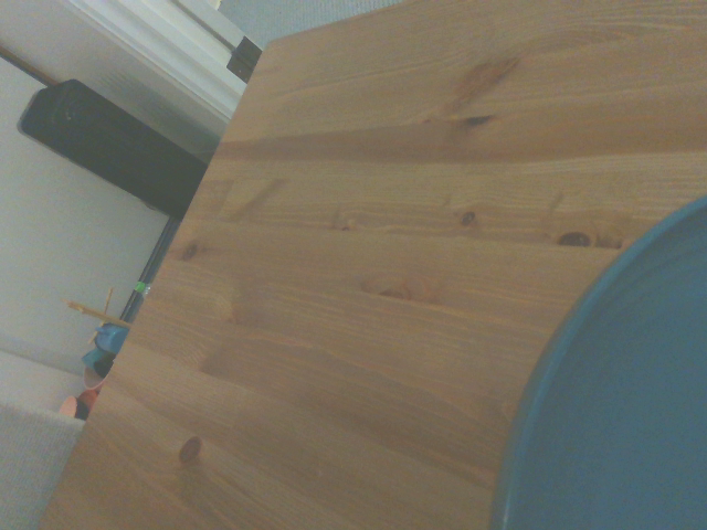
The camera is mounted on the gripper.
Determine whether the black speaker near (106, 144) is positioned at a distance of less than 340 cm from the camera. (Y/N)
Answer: Y.
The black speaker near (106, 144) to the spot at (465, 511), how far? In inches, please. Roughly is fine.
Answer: About 78 in, straight-line.
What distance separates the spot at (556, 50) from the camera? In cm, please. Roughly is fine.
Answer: Its depth is about 45 cm.
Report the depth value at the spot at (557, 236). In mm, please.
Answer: I'd estimate 380 mm.
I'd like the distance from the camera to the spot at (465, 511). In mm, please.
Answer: Around 343 mm.
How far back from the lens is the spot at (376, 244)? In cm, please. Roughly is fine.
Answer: About 49 cm from the camera.
